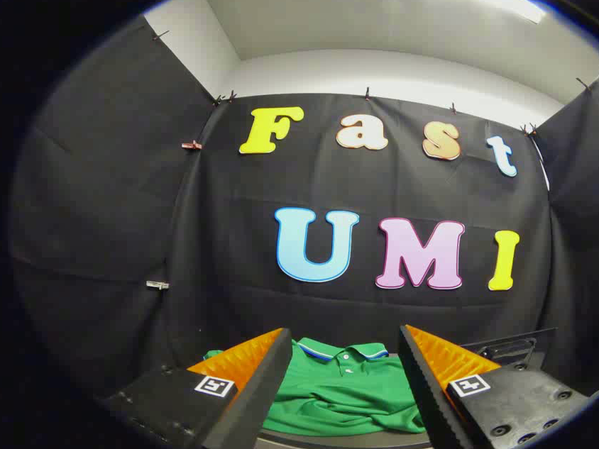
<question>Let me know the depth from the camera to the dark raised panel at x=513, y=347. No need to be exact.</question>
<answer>30 cm</answer>
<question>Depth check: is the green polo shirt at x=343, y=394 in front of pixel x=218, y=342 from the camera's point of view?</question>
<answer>yes</answer>
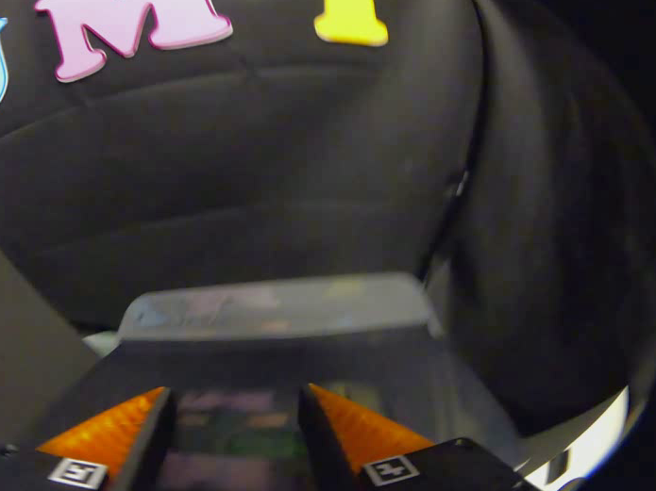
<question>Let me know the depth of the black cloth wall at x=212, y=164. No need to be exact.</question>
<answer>47 cm</answer>
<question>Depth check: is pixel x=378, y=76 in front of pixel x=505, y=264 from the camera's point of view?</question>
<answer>yes</answer>
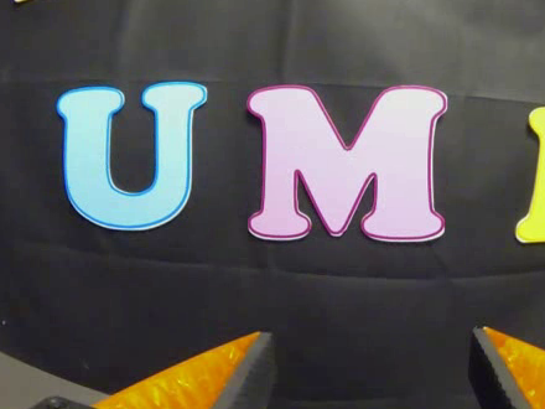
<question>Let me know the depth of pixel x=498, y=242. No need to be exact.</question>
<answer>60 cm</answer>
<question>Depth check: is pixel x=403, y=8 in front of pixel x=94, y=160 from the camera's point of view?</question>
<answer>yes</answer>
